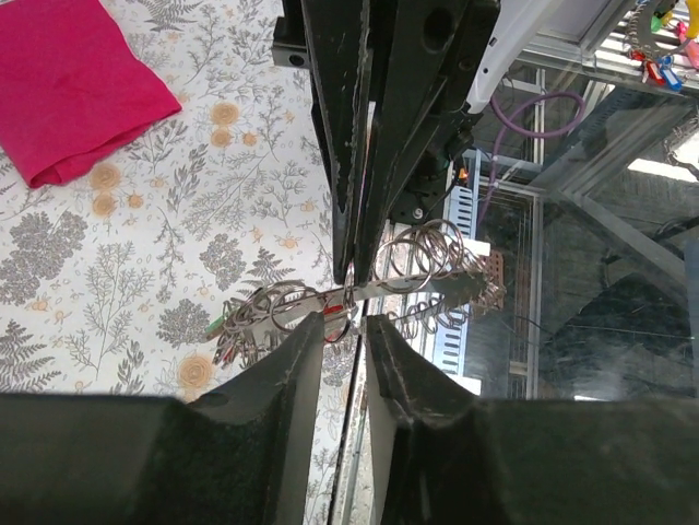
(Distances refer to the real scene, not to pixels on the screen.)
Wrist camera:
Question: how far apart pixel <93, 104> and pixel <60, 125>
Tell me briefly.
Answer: ~50 mm

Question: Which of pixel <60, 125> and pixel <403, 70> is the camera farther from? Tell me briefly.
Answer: That's pixel <60, 125>.

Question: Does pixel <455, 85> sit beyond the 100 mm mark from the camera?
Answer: yes

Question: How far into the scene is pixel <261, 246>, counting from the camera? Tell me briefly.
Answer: I'd say 548 mm.

